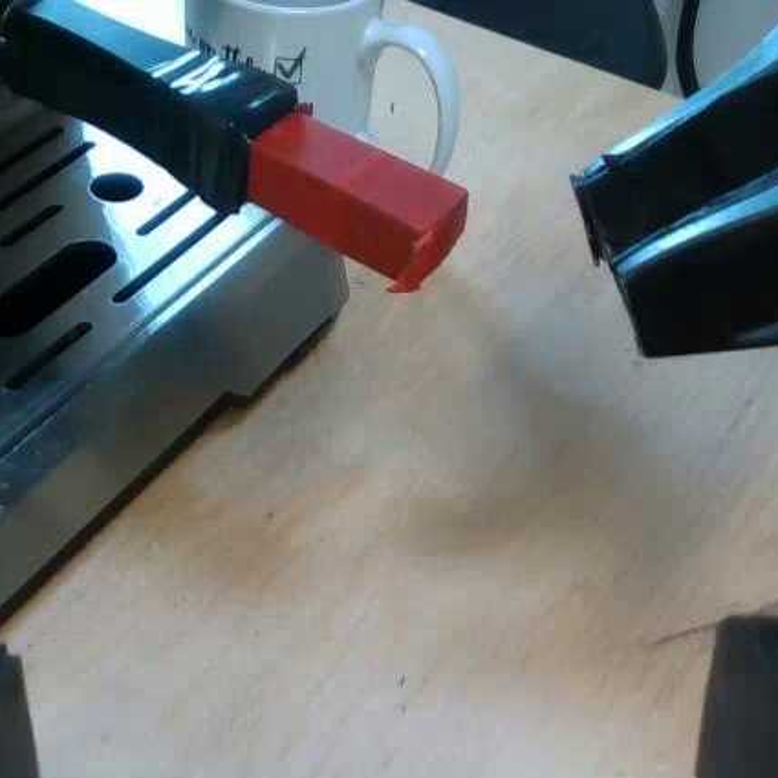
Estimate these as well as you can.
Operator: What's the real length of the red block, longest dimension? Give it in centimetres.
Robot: 4.8 cm
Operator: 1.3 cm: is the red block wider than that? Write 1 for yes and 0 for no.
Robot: 1
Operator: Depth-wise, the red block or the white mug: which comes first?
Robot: the red block
